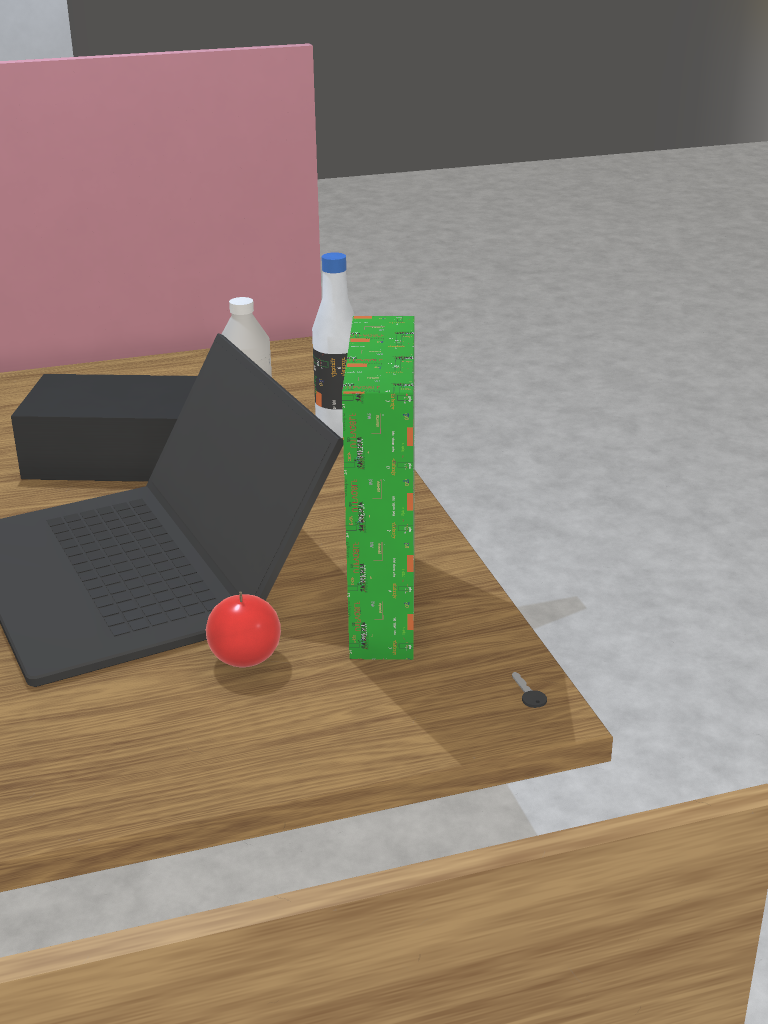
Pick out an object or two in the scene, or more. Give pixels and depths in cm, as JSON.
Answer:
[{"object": "key", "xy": [530, 694], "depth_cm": 116.7}, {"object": "bottle", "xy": [331, 341], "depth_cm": 160.1}]

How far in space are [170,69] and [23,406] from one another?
53.5cm

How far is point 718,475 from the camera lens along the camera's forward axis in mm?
3128

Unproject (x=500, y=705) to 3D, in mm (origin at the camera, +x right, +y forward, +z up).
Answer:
(104, 1158, -173)

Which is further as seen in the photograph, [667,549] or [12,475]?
[667,549]

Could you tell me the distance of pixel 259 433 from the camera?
134.5 centimetres

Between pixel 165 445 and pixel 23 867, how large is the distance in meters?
0.62

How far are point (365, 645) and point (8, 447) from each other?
666 mm

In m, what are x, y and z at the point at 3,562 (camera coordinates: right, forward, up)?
(-0.403, 1.368, -0.053)

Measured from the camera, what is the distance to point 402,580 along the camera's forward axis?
3.873ft

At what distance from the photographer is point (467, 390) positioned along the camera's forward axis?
142.13 inches

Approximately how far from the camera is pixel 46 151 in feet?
5.76

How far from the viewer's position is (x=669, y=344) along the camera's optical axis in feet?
12.82

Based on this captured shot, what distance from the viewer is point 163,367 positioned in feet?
6.18

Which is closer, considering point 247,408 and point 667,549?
point 247,408

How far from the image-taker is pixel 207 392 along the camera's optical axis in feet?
4.80

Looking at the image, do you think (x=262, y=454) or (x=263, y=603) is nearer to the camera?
(x=263, y=603)

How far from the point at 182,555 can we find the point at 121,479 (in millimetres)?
227
